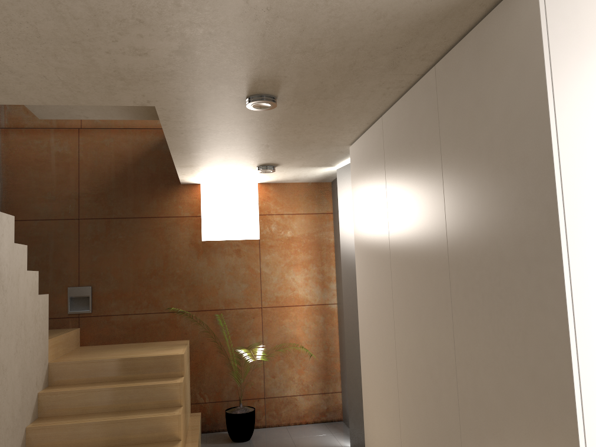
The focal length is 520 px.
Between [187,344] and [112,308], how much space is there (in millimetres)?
896

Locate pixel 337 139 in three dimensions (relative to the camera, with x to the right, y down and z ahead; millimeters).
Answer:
(296, -626, 3884)

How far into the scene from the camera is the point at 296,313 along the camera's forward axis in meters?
5.48

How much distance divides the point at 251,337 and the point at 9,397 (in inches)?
96.8

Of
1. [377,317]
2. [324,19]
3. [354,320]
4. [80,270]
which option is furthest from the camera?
[80,270]

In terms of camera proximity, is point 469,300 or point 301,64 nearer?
point 469,300

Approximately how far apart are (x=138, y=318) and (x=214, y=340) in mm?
823

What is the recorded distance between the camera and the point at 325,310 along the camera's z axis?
18.2 ft

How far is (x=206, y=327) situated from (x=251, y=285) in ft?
2.03

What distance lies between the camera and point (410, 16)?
6.74 ft

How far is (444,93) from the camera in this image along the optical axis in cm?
242

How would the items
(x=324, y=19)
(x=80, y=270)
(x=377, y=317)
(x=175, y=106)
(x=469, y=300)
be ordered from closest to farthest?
1. (x=324, y=19)
2. (x=469, y=300)
3. (x=175, y=106)
4. (x=377, y=317)
5. (x=80, y=270)

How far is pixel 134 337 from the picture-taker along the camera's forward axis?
17.1ft

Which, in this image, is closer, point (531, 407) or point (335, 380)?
point (531, 407)

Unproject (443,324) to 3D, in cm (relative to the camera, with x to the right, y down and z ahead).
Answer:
(69, 48, 249)

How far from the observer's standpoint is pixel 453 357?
2.40 m

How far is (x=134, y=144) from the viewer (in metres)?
5.40

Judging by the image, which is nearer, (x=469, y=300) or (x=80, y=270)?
(x=469, y=300)

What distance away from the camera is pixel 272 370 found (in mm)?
5384

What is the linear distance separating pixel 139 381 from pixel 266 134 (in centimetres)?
219

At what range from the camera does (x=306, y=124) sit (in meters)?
3.47

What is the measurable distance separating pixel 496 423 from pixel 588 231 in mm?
863

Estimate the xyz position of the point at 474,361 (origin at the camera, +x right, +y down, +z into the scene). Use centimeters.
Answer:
(75, 58, 220)
